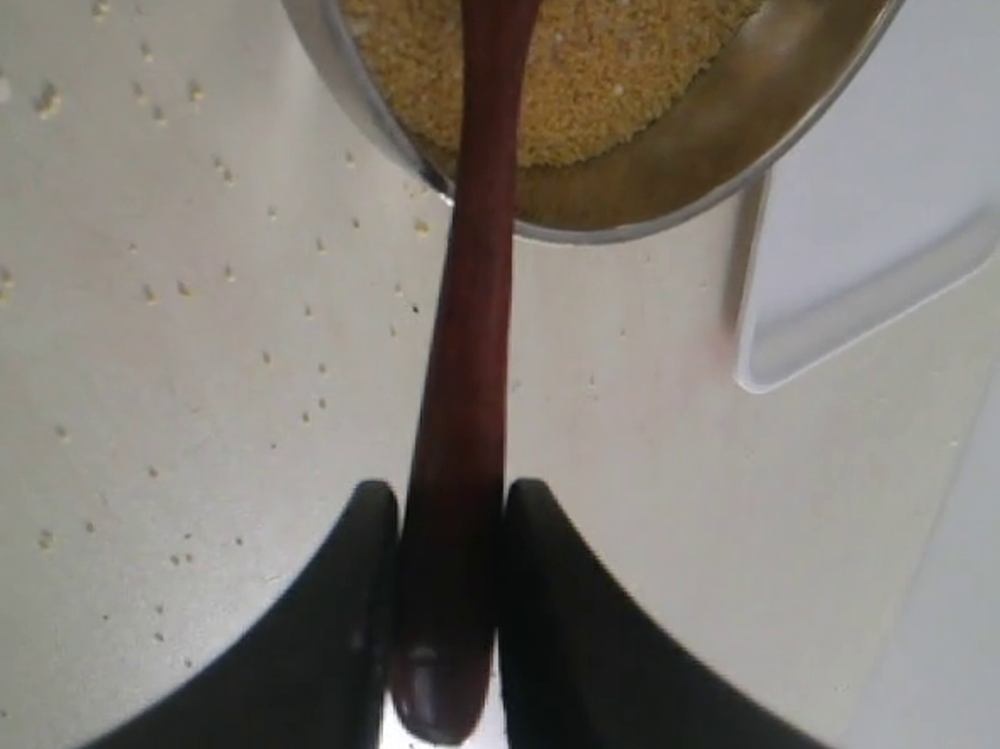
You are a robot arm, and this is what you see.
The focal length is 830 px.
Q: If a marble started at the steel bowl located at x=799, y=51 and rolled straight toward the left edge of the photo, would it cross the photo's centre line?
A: yes
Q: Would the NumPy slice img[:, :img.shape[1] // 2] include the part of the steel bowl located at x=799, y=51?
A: no
